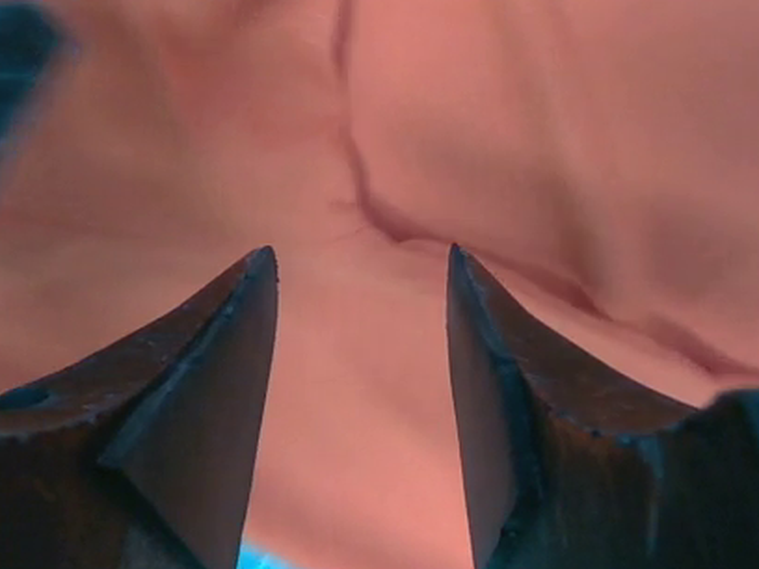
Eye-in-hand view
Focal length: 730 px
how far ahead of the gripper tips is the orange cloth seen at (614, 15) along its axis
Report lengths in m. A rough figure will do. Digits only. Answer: 0.07
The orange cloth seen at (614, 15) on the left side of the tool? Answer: no
